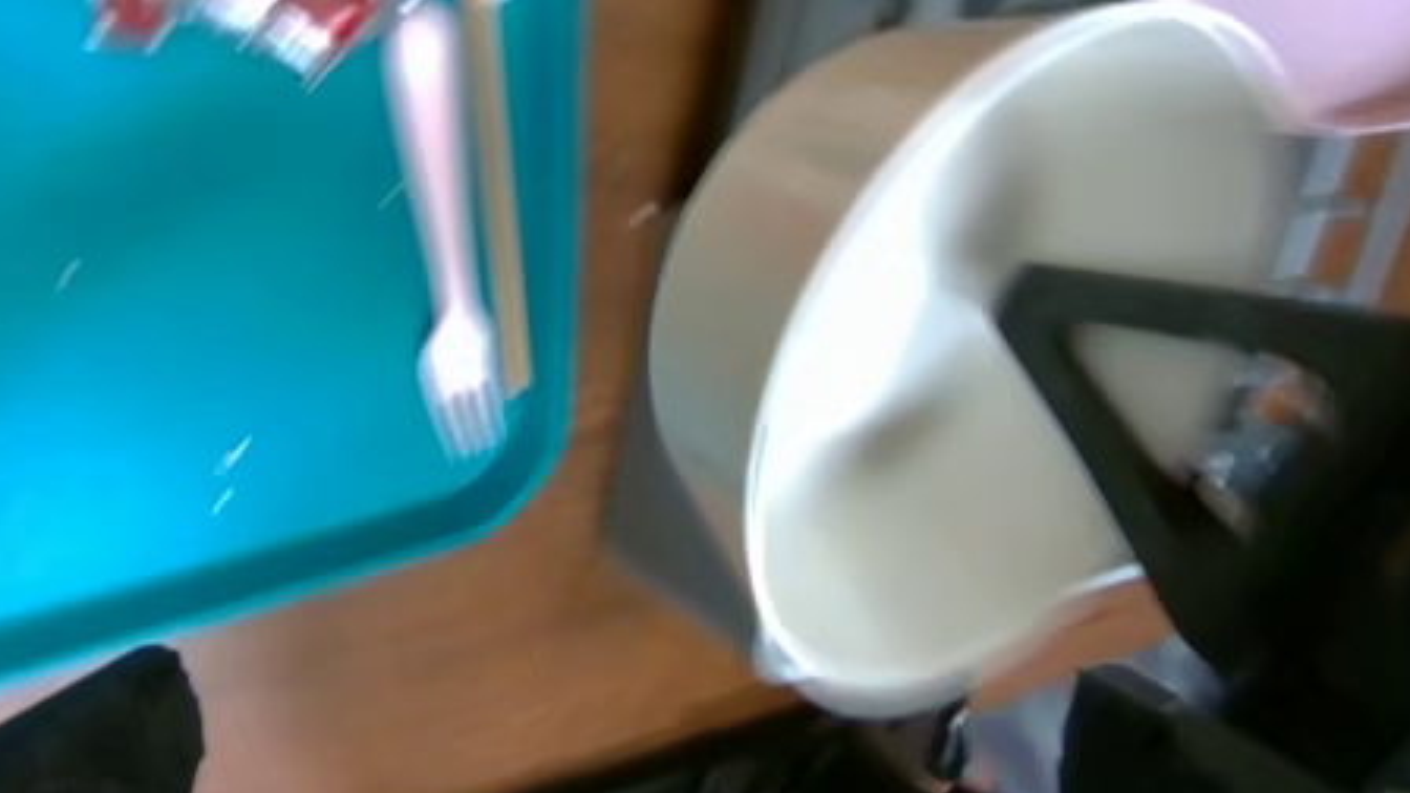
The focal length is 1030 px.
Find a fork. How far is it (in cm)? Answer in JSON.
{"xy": [423, 48], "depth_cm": 32.6}
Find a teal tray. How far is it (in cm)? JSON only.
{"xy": [23, 284], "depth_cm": 28.5}
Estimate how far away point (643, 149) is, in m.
0.404
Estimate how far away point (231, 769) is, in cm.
38.3
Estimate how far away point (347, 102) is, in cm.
32.4
